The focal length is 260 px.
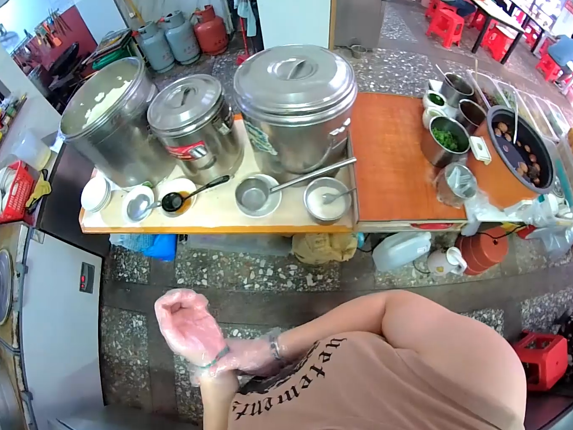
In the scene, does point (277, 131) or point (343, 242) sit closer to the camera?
point (277, 131)

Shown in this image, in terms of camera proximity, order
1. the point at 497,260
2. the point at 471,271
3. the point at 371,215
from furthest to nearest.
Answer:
the point at 471,271 > the point at 497,260 > the point at 371,215

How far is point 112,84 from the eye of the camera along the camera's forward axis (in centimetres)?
84.2

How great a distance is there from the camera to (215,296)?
1453 millimetres

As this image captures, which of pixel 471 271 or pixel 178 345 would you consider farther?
pixel 471 271

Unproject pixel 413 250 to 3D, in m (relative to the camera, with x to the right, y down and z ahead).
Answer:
(0.636, 0.174, 1.186)

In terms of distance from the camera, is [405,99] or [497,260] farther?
[497,260]

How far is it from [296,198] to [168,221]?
20.52 inches

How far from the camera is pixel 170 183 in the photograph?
1.044 metres

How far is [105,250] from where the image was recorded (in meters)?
1.487

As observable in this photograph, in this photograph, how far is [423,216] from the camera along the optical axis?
786 mm

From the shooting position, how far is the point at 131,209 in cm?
97.4

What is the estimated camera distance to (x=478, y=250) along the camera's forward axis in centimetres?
123.4

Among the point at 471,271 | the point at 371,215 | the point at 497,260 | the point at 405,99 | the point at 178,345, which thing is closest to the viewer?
the point at 178,345

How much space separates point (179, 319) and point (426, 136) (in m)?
1.033

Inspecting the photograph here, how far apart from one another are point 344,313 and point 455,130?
881 millimetres

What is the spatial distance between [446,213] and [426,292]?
2.502ft

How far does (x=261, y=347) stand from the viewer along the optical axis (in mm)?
348

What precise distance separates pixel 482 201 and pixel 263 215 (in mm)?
816

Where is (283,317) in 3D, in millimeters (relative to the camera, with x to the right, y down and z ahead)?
(-18, 571, 1372)

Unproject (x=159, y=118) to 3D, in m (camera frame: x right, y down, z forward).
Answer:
(-0.422, -0.322, 0.745)

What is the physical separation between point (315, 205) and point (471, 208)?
56.9 cm

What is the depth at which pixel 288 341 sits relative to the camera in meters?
0.349
